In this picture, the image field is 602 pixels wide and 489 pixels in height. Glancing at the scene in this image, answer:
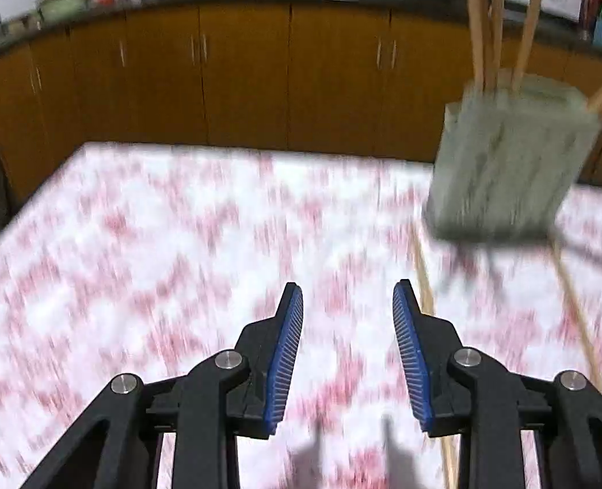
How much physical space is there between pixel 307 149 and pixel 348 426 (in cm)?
145.6

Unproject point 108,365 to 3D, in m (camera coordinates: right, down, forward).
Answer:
(-0.137, 0.088, 0.214)

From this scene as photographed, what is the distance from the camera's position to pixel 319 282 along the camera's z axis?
0.277 m

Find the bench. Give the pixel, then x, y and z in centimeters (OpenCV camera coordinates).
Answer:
[131,266], at (-14.7, 2.2, 28.3)

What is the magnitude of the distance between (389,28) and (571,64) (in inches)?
32.49

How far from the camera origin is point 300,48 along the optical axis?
1229 millimetres

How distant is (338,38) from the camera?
1.182 metres

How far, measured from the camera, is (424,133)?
1.406 m

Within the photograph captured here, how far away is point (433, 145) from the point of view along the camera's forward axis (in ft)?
4.720

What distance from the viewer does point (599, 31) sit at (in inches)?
42.43

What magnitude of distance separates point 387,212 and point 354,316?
0.130 meters

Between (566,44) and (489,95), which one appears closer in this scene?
(489,95)

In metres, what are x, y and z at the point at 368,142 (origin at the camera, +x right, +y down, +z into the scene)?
(0.288, -0.443, 1.480)

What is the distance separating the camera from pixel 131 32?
1235 millimetres

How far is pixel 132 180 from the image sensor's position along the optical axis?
377 mm

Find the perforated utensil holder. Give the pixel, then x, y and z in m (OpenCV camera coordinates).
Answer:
(508, 163), at (0.163, -0.062, 0.241)

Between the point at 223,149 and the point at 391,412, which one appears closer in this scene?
the point at 391,412

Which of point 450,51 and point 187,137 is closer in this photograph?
point 450,51

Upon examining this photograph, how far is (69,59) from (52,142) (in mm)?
418
